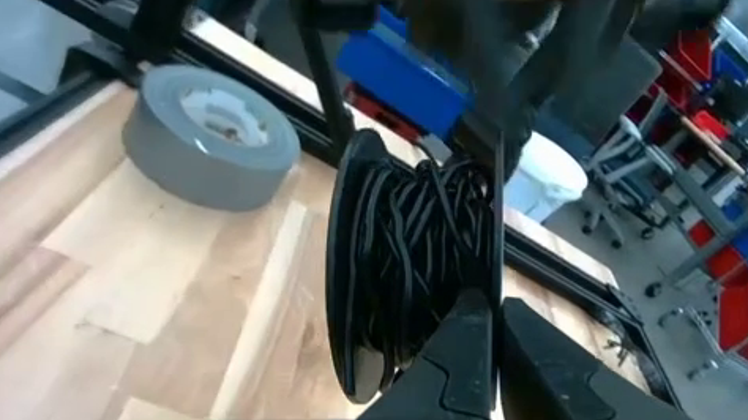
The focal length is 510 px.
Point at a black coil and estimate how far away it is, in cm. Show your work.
Position in the image: (423, 217)
Opposite edges: (357, 265), (491, 262)
Span in pixels = sqrt((491 - 357)^2 + (265 - 262)^2) = 134 px
Real span: about 3.2 cm
Depth = focal length * real span / span in pixels = 510 * 3.2 / 134 = 12.2 cm
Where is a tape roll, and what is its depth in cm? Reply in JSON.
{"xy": [210, 138], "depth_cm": 40.3}
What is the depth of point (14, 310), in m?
0.273
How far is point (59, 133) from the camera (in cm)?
37.7
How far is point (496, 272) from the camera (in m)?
0.111
